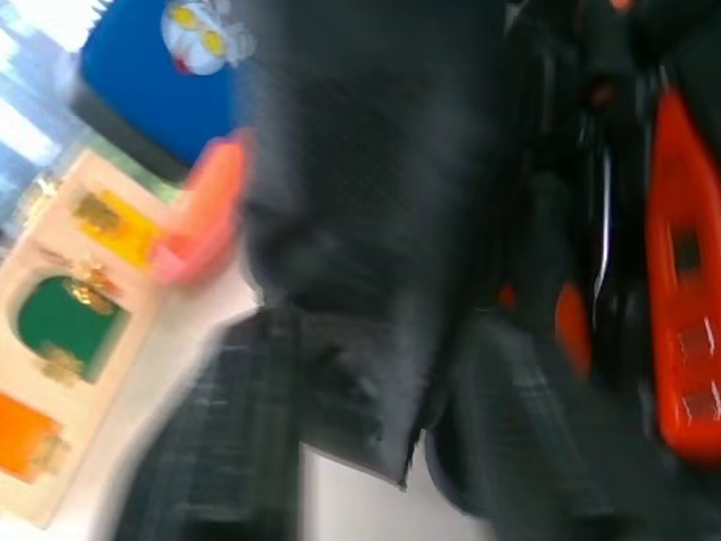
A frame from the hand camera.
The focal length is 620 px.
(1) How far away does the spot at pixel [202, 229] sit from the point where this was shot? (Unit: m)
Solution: 0.442 meters
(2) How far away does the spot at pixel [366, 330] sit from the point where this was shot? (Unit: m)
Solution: 0.112 meters
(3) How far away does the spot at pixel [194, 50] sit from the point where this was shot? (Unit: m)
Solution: 0.558 meters
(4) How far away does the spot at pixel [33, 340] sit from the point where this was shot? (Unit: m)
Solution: 0.436 meters
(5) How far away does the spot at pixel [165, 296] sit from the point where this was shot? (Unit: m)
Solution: 0.497 meters
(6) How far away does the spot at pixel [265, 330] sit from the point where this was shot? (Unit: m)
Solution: 0.095 meters
